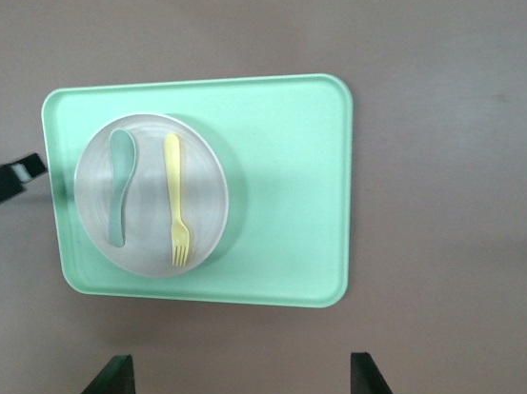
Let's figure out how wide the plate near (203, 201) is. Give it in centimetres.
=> About 19.8 centimetres.
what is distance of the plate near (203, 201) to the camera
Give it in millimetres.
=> About 449 millimetres.
